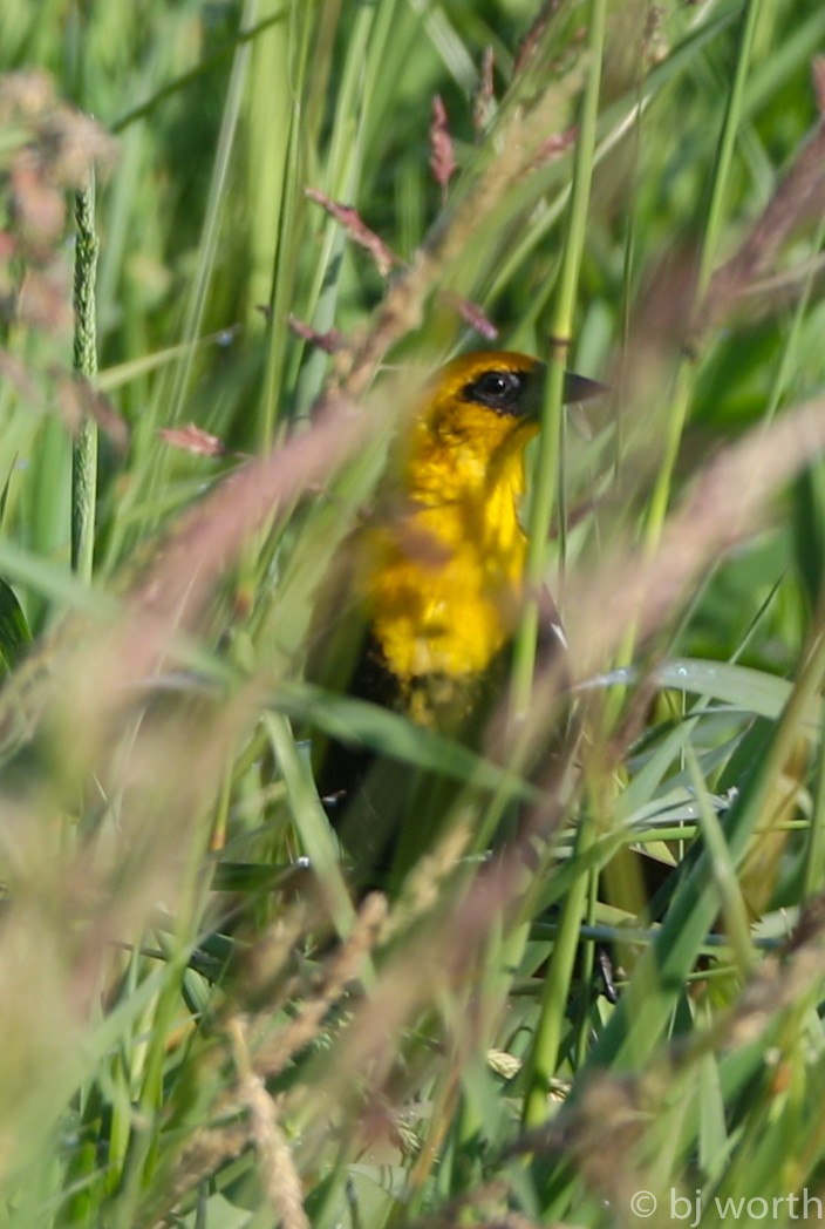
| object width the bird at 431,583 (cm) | 7 |
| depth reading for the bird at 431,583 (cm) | 75 |
